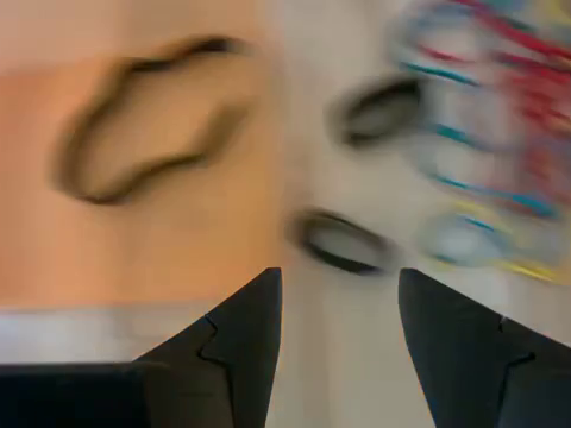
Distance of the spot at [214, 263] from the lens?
Depth: 22.1 centimetres.

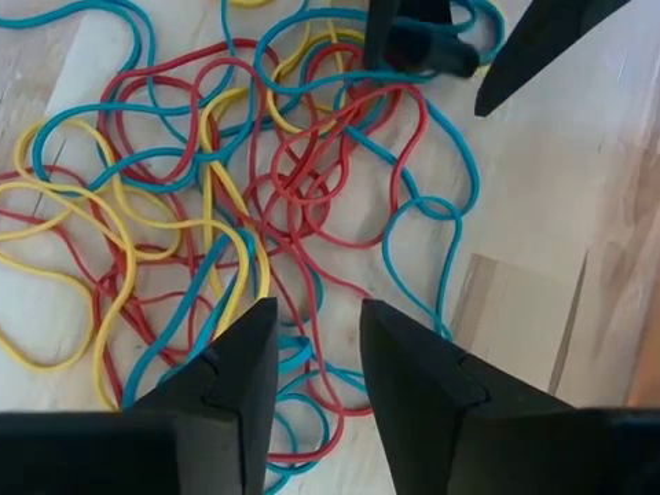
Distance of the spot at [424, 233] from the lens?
Depth: 17.9 centimetres.

